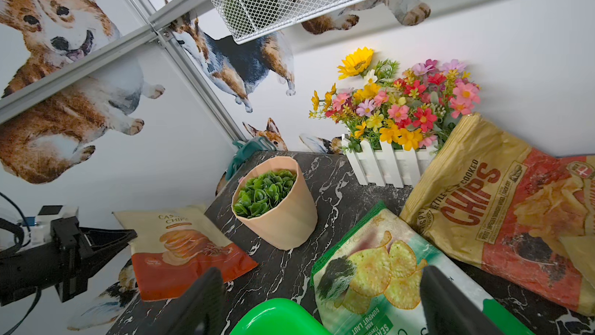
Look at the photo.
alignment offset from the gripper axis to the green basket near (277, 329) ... left 5.7 cm, then down 24.8 cm
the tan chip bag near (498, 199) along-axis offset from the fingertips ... 23.8 cm
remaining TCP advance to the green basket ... 11.2 cm
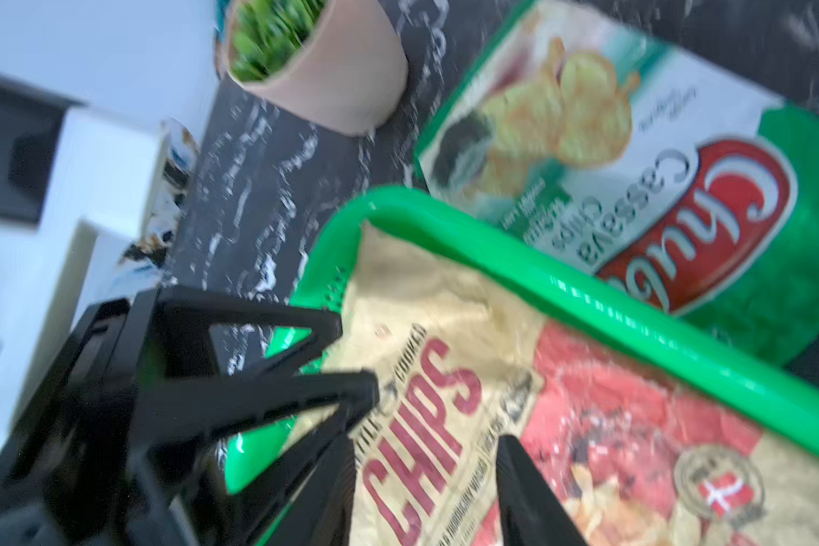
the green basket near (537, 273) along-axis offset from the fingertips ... 9.6 cm
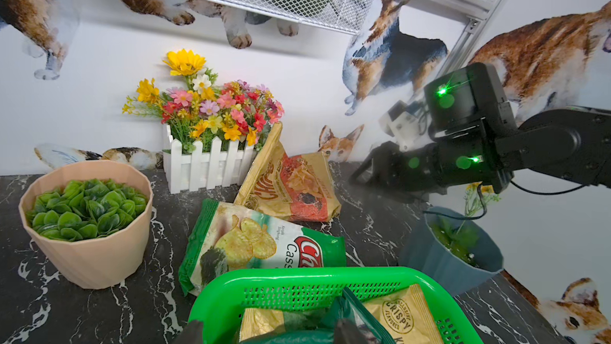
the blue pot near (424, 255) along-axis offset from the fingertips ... 29.1 cm
